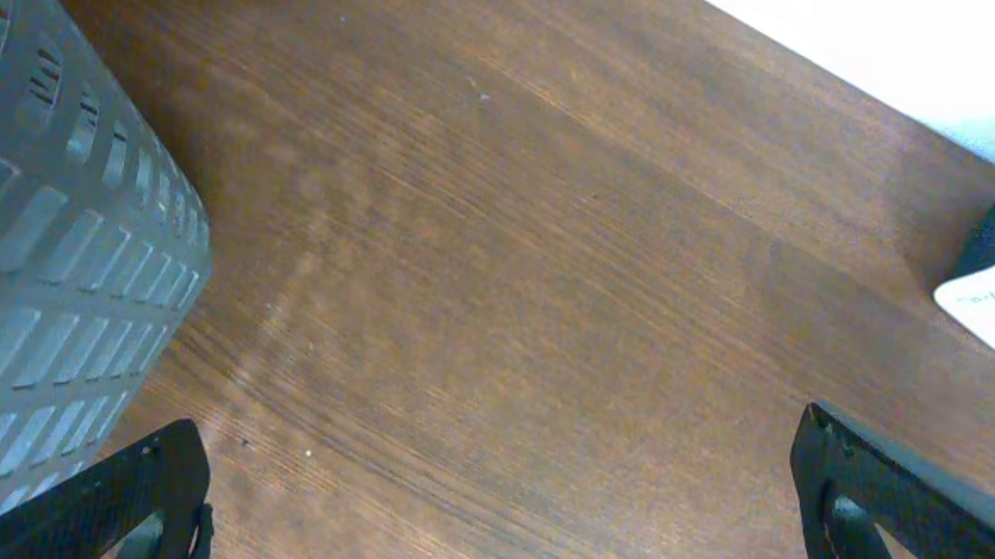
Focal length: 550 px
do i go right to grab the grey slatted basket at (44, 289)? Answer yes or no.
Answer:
no
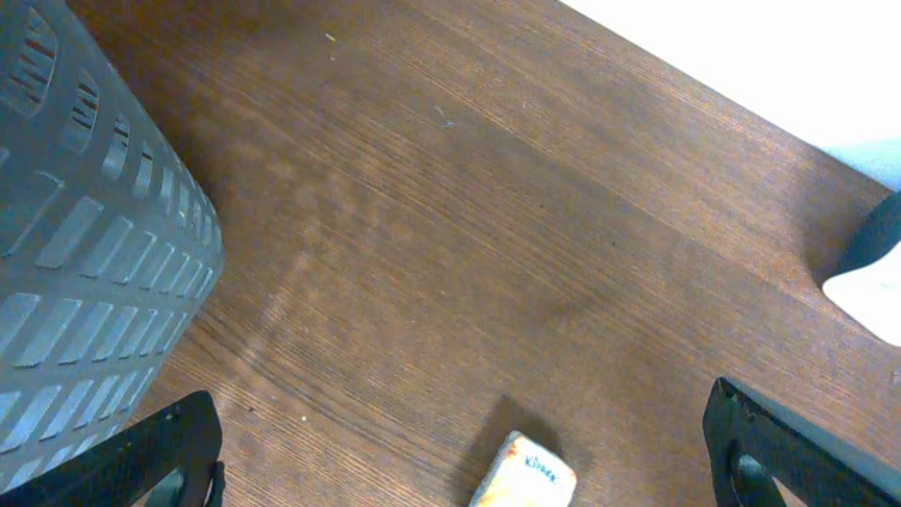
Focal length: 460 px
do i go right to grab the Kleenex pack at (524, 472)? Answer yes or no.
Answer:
yes
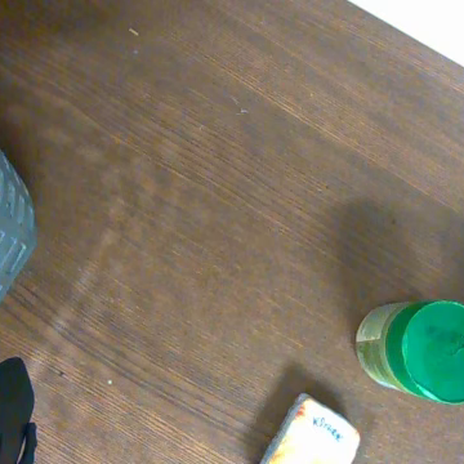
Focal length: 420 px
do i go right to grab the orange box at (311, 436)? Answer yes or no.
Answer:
yes
